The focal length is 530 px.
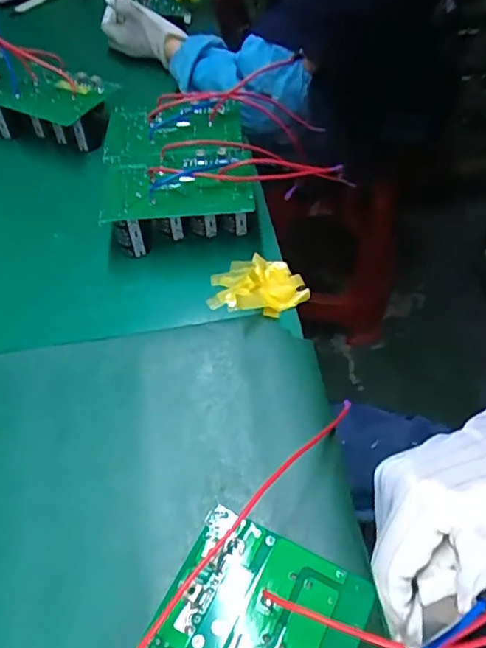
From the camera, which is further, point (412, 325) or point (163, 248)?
point (412, 325)

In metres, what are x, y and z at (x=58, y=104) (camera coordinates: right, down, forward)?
(-0.228, -0.271, 0.662)

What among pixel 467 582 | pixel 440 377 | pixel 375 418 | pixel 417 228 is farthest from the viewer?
pixel 417 228

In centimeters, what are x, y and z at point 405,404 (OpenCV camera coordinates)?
(40.0, 19.8, 131.3)

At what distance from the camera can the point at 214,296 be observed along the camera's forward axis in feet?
1.77

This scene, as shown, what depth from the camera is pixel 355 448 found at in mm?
570

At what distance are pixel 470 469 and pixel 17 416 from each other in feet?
1.16

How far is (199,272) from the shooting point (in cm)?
57.1

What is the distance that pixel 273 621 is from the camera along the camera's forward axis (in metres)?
0.30

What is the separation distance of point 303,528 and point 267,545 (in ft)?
0.23

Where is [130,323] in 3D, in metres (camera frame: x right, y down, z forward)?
(-0.111, -0.001, 0.526)

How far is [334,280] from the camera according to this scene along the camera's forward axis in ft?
4.87

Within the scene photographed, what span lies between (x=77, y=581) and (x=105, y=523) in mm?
42

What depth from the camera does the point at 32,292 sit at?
1.839 feet

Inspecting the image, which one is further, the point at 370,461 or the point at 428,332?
the point at 428,332

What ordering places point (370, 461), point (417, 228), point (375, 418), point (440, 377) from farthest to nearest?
point (417, 228), point (440, 377), point (375, 418), point (370, 461)

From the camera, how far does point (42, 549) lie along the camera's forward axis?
1.286 ft

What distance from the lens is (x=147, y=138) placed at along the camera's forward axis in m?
0.62

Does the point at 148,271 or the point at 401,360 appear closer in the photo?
the point at 148,271

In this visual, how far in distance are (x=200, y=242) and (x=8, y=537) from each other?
34.0 centimetres

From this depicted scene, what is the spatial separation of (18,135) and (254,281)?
41.1 centimetres

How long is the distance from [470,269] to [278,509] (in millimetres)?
1133

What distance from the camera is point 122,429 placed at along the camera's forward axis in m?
0.44
